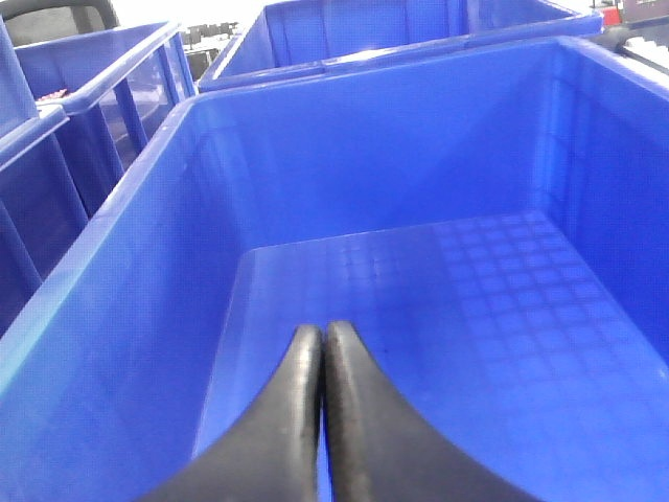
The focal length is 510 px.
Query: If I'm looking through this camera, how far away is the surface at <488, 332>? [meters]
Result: 0.381 meters
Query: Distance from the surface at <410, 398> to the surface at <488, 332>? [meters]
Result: 0.083 meters
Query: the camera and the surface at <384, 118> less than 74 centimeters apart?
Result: yes
